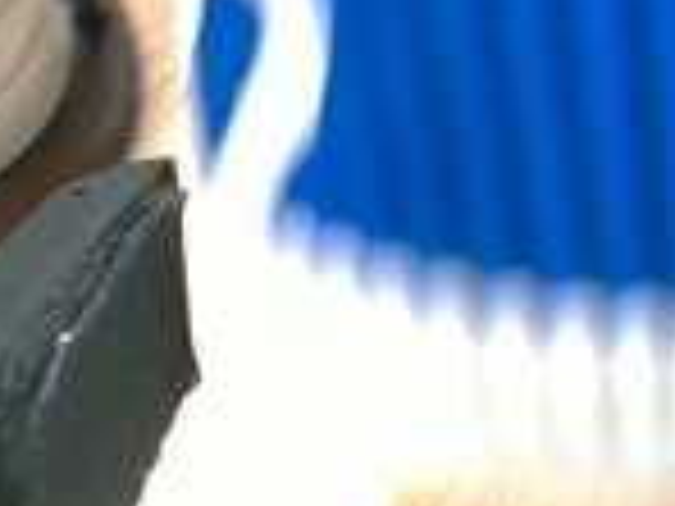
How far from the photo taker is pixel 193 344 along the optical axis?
0.346ft

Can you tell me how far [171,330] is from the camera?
9.8 centimetres

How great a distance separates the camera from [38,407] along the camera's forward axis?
0.238ft

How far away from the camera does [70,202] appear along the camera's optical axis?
9.1 cm

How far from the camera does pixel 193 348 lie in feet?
0.348

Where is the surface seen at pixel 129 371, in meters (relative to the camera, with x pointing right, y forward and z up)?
(-0.018, 0.089, -0.010)

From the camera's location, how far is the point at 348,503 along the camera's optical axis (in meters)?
0.186

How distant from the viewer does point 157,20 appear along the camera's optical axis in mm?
247

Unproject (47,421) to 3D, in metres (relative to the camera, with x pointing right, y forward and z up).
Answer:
(-0.020, 0.074, -0.012)

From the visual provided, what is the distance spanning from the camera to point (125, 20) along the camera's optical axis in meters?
0.231

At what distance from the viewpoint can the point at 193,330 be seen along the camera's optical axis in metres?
0.105
